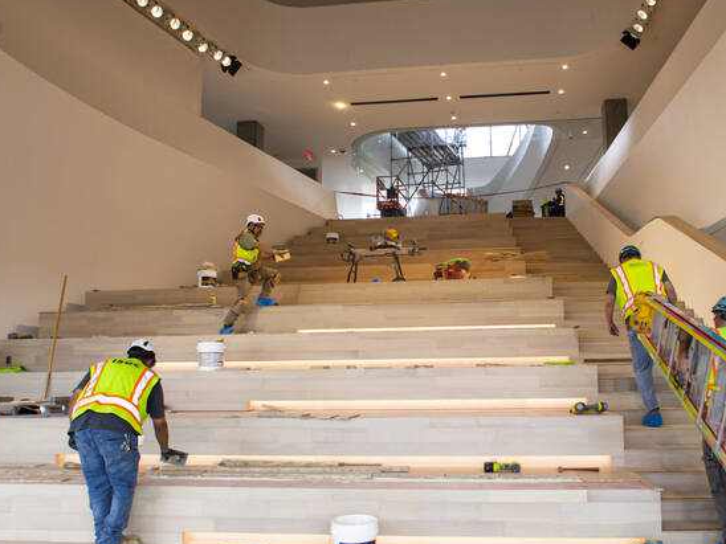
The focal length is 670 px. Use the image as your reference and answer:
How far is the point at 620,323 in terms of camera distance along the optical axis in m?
5.00

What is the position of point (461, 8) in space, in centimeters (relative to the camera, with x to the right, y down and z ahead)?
(203, -515, 1323)

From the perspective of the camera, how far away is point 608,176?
36.9ft

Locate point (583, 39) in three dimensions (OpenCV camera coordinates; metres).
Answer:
(4.29, -4.44, 12.56)

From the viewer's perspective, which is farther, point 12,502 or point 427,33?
point 427,33

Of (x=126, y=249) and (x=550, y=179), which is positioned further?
(x=550, y=179)

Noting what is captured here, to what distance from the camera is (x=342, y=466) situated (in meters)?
4.62

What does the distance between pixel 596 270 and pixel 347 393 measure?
5.91 m

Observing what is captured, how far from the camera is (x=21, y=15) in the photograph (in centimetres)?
828

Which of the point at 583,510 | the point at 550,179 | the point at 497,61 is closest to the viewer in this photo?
the point at 583,510

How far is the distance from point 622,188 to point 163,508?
8887 millimetres

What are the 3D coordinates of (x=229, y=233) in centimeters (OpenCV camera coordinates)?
(-210, -61, 1141)

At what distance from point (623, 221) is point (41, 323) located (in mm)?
8244

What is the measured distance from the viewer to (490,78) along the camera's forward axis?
45.3 feet

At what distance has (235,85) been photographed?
14.2 meters

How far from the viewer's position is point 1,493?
4521 millimetres

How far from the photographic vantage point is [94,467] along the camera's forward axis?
410 cm

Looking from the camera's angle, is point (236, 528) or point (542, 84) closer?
point (236, 528)

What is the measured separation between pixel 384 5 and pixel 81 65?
6.49 meters

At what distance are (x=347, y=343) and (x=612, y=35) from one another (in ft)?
30.3

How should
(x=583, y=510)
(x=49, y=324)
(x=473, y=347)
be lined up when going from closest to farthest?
(x=583, y=510) < (x=473, y=347) < (x=49, y=324)

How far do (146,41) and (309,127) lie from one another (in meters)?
6.12

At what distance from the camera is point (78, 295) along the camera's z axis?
8304 mm
